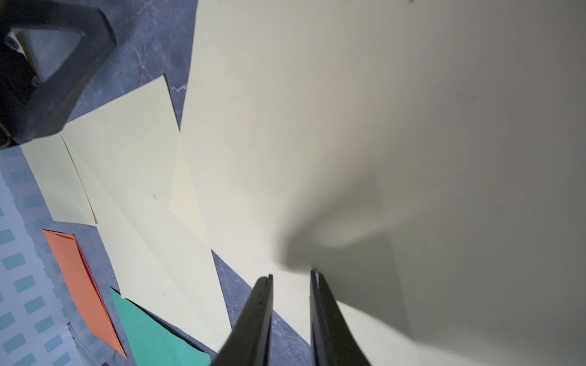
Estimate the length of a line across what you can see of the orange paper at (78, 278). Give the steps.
Real size ≈ 20.4 cm
Opposite edges: (58, 232), (106, 343)
Size in pixels = √((106 − 58)² + (343 − 232)²) = 121 px
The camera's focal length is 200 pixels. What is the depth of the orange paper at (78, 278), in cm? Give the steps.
Distance from the camera = focal length × real size ÷ size in pixels = 200 × 20.4 ÷ 121 = 33.7 cm
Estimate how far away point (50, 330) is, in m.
0.56
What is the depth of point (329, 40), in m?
0.07
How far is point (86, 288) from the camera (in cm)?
32.9
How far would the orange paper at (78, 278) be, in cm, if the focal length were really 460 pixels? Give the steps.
Distance from the camera = focal length × real size ÷ size in pixels = 460 × 20.4 ÷ 121 = 77.6 cm
